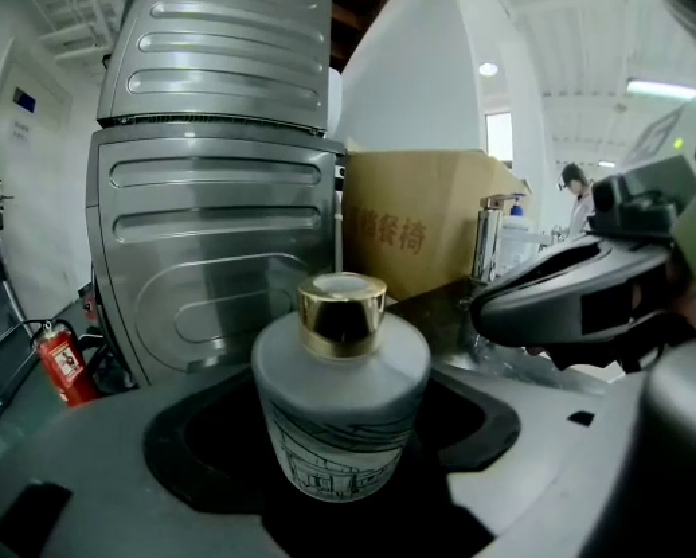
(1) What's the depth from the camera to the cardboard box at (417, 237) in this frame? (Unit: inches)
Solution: 20.2
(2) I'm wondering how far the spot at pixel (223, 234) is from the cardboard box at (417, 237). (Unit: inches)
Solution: 17.7
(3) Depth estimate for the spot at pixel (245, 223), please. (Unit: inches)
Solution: 13.6
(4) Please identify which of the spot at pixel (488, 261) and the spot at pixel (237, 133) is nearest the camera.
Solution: spot at pixel (237, 133)
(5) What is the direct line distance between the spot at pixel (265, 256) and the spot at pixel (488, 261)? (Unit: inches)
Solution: 17.7
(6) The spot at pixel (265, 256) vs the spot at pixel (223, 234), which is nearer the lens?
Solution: spot at pixel (223, 234)
